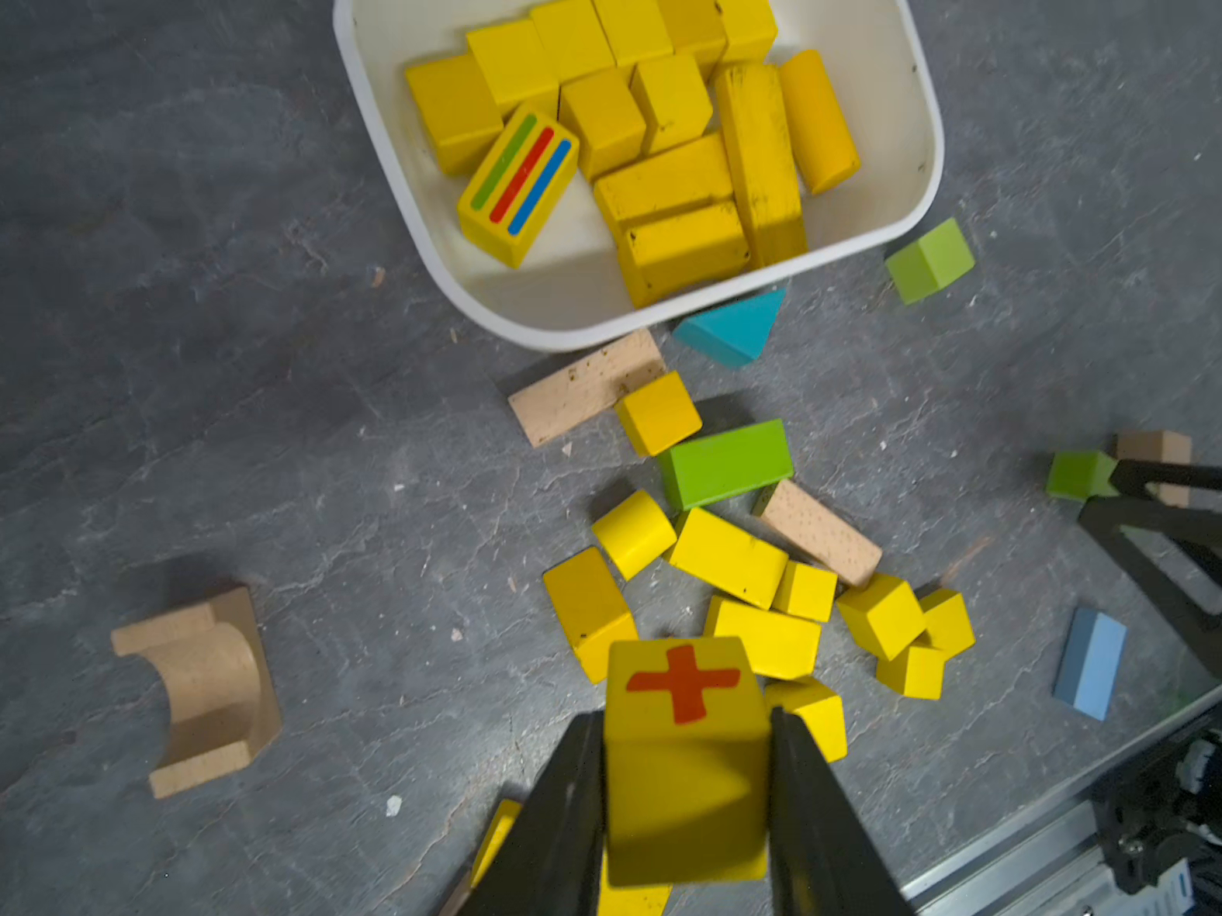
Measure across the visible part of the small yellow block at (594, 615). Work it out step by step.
Actual size ≈ 2.9 cm
Edges: (564, 631), (624, 600)
Apparent size = √((624 − 564)² + (631 − 600)²) = 68 px
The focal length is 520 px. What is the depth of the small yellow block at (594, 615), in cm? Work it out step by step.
Distance from the camera = focal length × actual size ÷ apparent size = 520 × 2.9 ÷ 68 = 22.2 cm
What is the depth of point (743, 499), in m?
0.281
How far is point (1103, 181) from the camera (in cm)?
37.6
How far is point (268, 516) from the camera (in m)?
0.219
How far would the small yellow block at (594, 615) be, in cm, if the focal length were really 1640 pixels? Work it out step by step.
Distance from the camera = focal length × actual size ÷ apparent size = 1640 × 2.9 ÷ 68 = 69.9 cm
